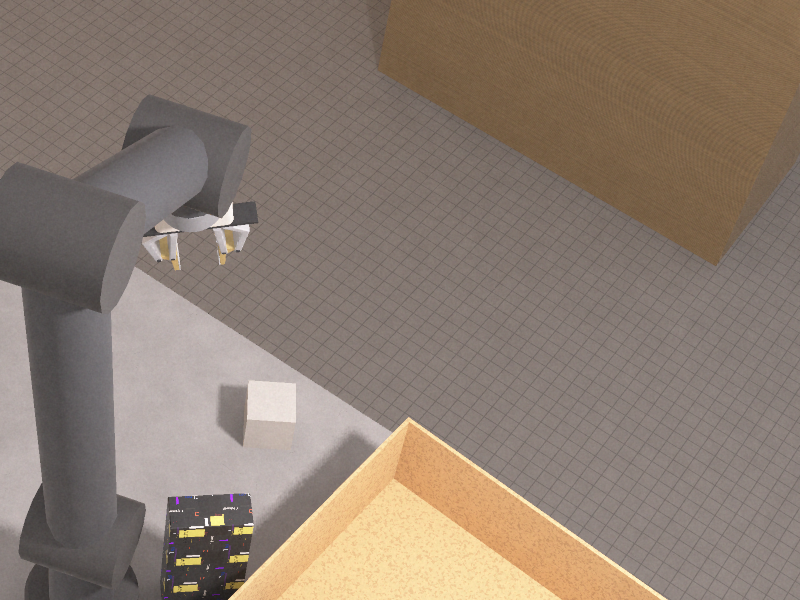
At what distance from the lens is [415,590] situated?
6.261 feet

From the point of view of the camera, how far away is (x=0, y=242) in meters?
1.256

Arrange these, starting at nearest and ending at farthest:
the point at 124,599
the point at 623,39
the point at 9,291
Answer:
1. the point at 124,599
2. the point at 9,291
3. the point at 623,39

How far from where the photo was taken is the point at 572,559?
1872 millimetres

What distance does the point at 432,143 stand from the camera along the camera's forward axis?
367.5 cm

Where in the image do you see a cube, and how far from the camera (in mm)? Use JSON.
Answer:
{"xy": [269, 415], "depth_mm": 1965}

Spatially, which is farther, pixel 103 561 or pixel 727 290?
pixel 727 290

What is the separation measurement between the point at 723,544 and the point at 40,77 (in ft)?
5.696

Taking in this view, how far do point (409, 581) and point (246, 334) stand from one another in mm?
1400

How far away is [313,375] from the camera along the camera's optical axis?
3.219 metres

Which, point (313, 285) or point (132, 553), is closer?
point (132, 553)

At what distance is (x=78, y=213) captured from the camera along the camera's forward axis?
1256 millimetres

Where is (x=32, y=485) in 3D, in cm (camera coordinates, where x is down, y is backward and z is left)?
(21.2, -192.2, 42.1)

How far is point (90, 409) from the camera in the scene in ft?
4.771

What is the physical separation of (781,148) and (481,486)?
1.780 m

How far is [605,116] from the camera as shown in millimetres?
3488

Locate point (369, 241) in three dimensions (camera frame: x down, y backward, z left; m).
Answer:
(-0.121, -3.462, 0.063)

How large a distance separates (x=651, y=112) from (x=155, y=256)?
5.974ft
